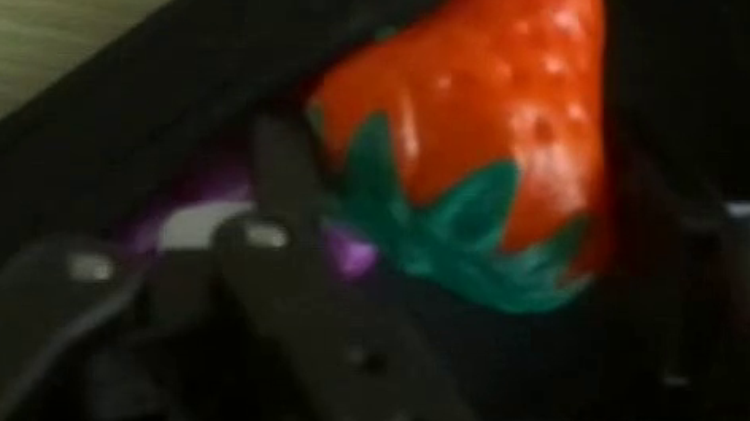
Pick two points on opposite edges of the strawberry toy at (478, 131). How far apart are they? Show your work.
Real size ≈ 3.6 cm
Endpoints: (319, 137), (603, 127)
Size in the image = √((603 − 319)² + (137 − 127)²) = 284 px
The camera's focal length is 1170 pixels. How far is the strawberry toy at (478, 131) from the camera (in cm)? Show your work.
Distance = focal length × real size ÷ size in the image = 1170 × 3.6 ÷ 284 = 14.8 cm
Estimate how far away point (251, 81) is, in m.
0.163
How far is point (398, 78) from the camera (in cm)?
14.8
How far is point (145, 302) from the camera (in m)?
0.118
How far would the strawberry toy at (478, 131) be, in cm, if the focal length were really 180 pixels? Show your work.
Distance = focal length × real size ÷ size in the image = 180 × 3.6 ÷ 284 = 2.3 cm
